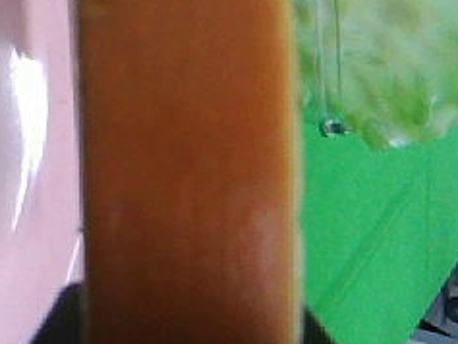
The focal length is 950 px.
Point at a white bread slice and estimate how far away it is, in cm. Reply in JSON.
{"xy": [188, 116], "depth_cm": 7.5}
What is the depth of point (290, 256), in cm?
7.8
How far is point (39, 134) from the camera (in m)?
0.244
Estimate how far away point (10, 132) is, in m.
0.235
